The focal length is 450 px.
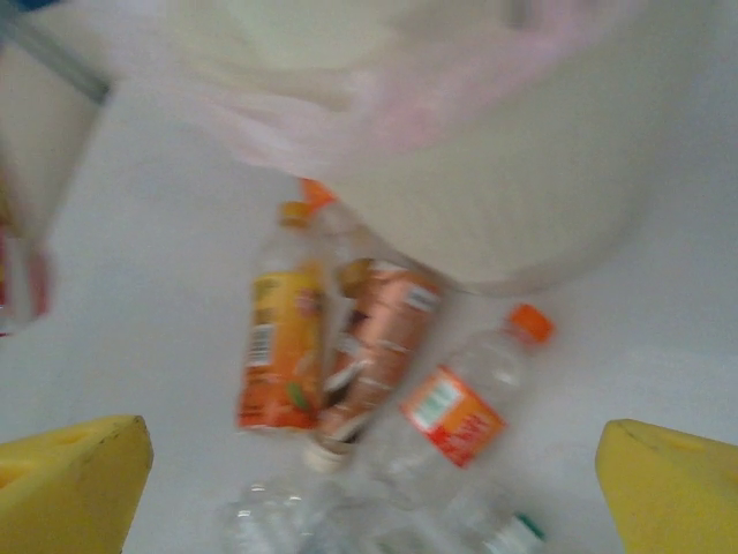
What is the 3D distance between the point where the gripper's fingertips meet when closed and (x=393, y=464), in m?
0.211

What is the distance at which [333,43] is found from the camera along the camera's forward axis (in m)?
0.117

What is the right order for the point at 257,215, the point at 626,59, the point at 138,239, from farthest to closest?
the point at 138,239 > the point at 257,215 > the point at 626,59

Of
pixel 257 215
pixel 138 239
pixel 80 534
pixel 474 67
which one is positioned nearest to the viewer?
pixel 80 534

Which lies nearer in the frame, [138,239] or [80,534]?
[80,534]

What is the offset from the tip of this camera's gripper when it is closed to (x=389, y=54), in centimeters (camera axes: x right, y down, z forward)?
(0.4, -9.1, 2.3)

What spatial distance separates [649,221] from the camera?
12.89 inches

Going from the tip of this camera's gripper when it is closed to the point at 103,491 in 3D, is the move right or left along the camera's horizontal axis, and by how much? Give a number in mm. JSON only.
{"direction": "left", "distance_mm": 48}

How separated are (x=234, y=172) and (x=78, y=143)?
0.397m

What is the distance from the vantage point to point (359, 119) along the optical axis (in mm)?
120

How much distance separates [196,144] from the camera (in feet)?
1.916

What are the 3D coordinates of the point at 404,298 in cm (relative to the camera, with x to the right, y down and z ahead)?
(2.6, 1.5, 32.1)

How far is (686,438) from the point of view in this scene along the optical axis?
8.1 cm

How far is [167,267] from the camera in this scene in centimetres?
52.3

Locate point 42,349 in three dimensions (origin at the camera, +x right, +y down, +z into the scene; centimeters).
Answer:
(-40.9, 9.1, 56.5)

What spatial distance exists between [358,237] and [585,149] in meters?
0.224

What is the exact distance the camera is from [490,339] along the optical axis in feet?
0.982

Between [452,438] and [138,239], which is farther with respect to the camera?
[138,239]

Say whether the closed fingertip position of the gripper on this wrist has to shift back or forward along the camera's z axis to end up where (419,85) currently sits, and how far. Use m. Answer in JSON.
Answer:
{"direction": "forward", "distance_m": 0.027}

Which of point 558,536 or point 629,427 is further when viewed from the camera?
point 558,536

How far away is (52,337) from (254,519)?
1.254ft

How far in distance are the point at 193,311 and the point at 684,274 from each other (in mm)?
440

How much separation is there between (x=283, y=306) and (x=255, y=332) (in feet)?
0.101

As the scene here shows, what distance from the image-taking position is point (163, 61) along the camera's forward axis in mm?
129

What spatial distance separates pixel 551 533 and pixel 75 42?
0.852m

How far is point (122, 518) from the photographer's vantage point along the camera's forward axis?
0.086 metres

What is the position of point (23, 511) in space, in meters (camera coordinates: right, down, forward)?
(-0.048, 0.033, 0.062)
